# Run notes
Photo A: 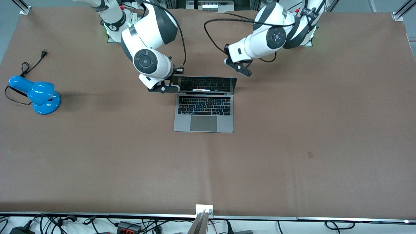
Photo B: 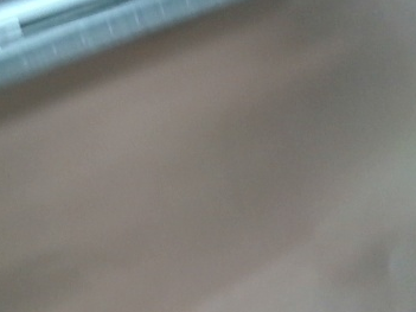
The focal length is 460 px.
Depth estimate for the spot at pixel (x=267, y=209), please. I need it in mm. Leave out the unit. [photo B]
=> 416
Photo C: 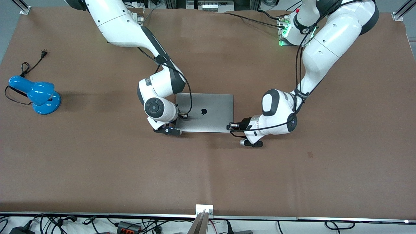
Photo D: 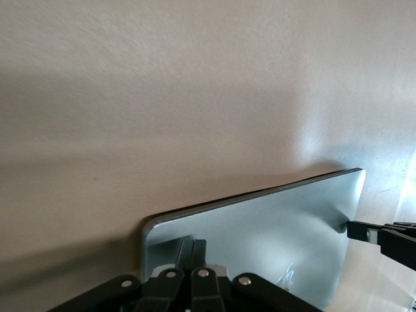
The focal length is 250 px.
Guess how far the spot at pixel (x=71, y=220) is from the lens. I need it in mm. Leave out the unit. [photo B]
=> 331
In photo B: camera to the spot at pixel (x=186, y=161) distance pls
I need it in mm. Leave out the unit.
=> 363
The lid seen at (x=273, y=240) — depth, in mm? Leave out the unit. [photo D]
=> 241
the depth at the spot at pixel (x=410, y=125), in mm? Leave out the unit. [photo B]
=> 473
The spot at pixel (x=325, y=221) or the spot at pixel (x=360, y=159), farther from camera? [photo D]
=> spot at pixel (x=360, y=159)
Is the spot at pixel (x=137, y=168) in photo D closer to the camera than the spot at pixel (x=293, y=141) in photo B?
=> Yes.
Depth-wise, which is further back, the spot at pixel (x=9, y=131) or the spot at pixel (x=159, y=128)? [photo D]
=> spot at pixel (x=159, y=128)
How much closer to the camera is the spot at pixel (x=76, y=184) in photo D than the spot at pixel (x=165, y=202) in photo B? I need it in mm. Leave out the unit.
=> 238
